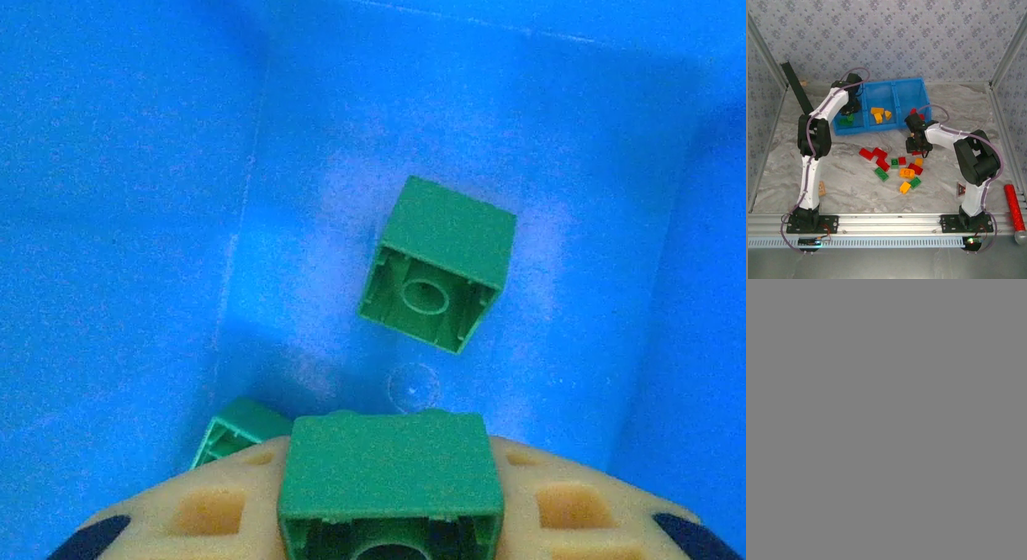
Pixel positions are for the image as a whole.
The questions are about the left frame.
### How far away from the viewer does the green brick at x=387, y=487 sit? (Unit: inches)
2.7 in

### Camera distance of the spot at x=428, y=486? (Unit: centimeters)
6.8 cm

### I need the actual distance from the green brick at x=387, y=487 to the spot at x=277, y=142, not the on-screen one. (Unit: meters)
0.109 m

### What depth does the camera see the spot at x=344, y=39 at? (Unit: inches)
5.5 in

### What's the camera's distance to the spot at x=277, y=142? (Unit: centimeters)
14.5 cm

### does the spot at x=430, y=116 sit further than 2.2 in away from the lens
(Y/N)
Y

